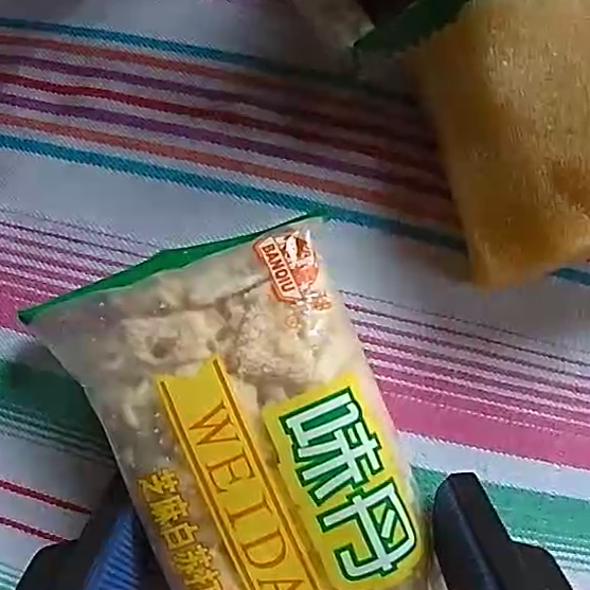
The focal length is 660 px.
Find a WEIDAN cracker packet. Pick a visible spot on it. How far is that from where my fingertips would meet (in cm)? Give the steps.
Where the fingertips would meet: pixel (300, 492), depth ≈ 12.9 cm
WEIDAN cracker packet: pixel (263, 485), depth ≈ 10.6 cm
Forward = object depth - fingertip depth = 10.6 - 12.9 = -2.3 cm
Right of the fingertips ≈ -0.6 cm
Down from the fingertips ≈ -0.8 cm
Total distance = sqrt(forward^2 + right^2 + down^2) = sqrt((-2.3)^2 + (-0.6)^2 + (-0.8)^2) = 2.5 cm
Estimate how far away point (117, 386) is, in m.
0.109
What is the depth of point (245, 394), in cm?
10.8
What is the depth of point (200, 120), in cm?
15.3
